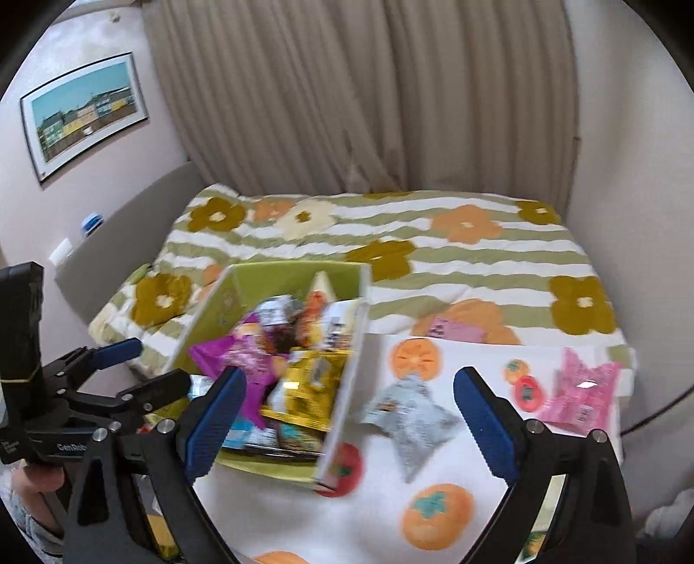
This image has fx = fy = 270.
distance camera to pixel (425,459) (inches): 11
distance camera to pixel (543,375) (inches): 13
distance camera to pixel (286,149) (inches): 50
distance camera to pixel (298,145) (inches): 49
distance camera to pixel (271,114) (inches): 44
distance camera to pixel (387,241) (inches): 36
